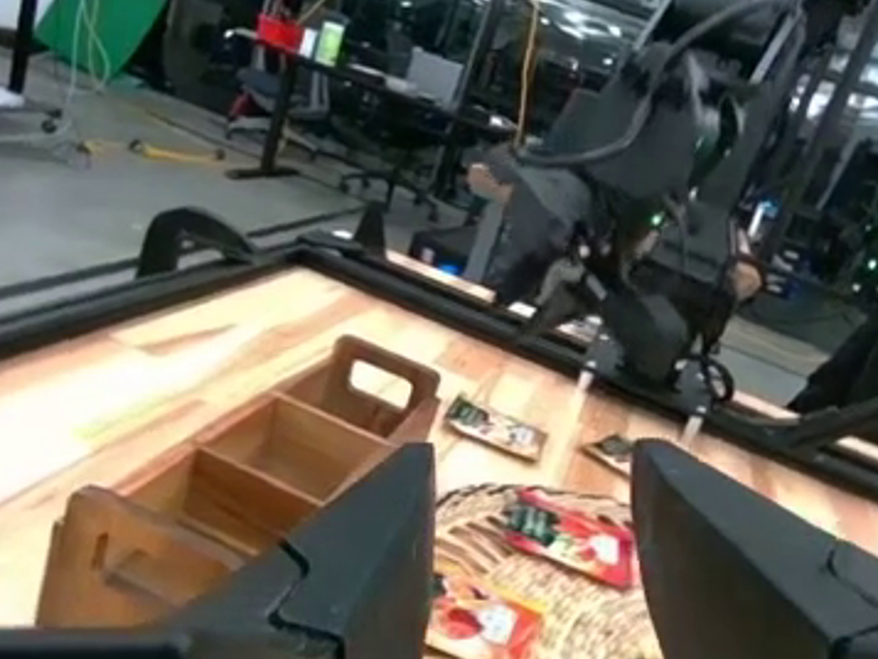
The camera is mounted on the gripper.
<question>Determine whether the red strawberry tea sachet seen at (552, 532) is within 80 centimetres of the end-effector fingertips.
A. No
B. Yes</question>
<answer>B</answer>
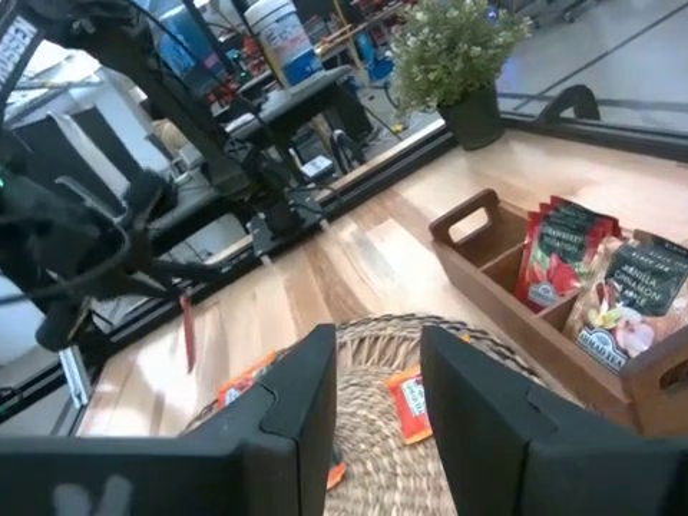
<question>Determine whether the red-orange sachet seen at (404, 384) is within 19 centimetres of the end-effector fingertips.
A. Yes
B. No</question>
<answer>B</answer>
